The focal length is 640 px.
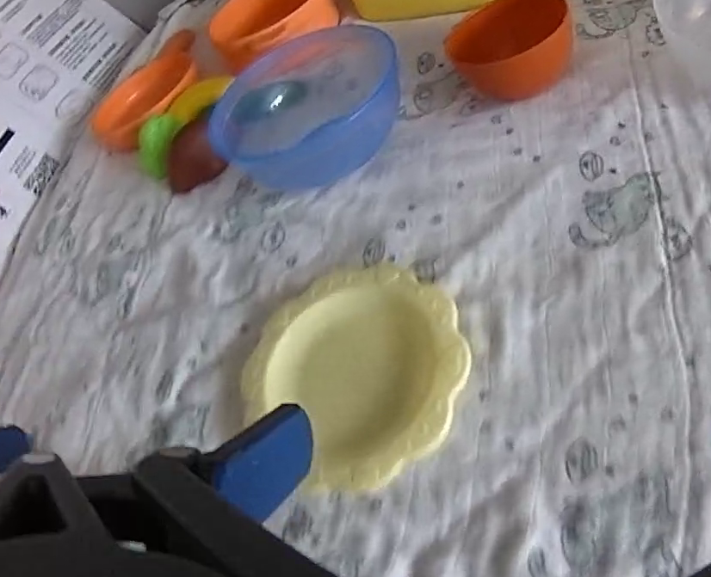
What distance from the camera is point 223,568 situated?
69 millimetres

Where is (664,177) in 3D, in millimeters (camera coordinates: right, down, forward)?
(131, -48, 247)

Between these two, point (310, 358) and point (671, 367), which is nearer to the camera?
point (671, 367)

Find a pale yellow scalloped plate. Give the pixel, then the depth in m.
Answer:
(364, 371), 0.255 m

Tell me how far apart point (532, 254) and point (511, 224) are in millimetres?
19

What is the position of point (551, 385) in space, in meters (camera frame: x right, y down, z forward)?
(0.069, 0.035, 0.220)

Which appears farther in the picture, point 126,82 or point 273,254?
point 126,82

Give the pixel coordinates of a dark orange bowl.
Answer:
(515, 43)

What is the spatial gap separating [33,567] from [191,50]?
19.65 inches

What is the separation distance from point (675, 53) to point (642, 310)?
13.5cm

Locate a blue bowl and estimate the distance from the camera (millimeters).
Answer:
(308, 103), 349 millimeters

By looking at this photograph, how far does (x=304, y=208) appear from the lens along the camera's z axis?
1.067 feet

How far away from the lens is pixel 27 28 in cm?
57.3

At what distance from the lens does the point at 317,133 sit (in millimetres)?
279

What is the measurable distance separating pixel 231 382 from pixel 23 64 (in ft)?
1.56

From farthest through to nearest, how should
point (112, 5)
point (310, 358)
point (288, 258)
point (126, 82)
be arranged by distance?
point (112, 5) → point (126, 82) → point (288, 258) → point (310, 358)

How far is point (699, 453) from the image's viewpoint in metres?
0.18

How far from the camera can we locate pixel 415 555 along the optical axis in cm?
20.6

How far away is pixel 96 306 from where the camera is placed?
1.189 feet

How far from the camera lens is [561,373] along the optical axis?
8.69 inches
